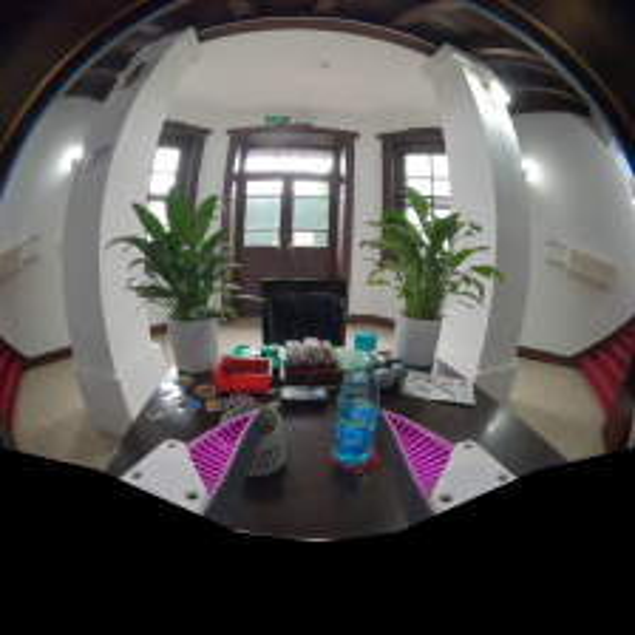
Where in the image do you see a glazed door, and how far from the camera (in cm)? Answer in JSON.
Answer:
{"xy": [290, 211], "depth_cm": 366.2}

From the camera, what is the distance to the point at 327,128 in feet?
9.674

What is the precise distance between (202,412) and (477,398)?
27.24 inches

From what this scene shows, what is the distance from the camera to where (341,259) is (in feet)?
11.606

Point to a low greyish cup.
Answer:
(265,443)

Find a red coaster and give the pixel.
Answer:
(355,469)

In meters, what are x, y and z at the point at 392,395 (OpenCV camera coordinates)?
(0.186, 0.201, 0.588)

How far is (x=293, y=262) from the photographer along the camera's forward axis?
3.884 meters

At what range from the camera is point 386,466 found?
0.361 metres

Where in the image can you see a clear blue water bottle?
(355,418)

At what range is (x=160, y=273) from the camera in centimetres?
56.3

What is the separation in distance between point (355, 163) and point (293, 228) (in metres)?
1.431

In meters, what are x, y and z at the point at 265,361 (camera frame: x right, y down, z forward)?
(-0.145, 0.121, 0.647)

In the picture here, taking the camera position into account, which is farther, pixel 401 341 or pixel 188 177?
pixel 188 177

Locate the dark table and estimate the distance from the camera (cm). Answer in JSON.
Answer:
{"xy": [313, 506], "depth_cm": 28.6}

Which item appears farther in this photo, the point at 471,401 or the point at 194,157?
the point at 194,157

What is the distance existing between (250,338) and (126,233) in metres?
2.094

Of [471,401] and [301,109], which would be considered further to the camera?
[301,109]

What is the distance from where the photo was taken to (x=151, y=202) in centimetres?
257.9

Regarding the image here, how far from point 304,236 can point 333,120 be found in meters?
2.017

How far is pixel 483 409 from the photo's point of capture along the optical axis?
1.597ft

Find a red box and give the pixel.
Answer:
(248,372)

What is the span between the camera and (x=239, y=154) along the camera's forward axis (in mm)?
3154
